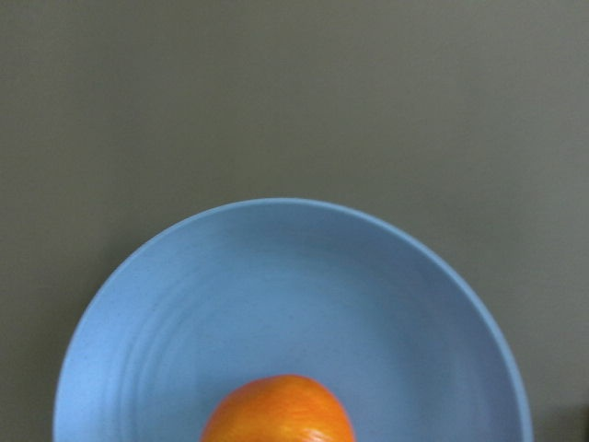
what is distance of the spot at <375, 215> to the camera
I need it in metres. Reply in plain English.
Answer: The image puts the spot at <375, 215> at a depth of 0.219m.
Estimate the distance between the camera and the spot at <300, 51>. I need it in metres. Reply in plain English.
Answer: The camera depth at the spot at <300, 51> is 0.228m.
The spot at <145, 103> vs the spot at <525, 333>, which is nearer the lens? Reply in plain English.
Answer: Looking at the spot at <145, 103> and the spot at <525, 333>, what sits nearer the lens is the spot at <525, 333>.
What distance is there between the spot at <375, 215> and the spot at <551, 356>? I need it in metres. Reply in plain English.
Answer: The actual distance between the spot at <375, 215> and the spot at <551, 356> is close to 0.107m.
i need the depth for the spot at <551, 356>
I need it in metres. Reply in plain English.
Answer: The spot at <551, 356> appears at a camera distance of 0.203m.
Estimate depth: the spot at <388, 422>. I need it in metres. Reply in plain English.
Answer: The z-distance from the camera to the spot at <388, 422> is 0.209m.
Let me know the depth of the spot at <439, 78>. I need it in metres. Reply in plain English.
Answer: In this image, the depth of the spot at <439, 78> is roughly 0.217m.
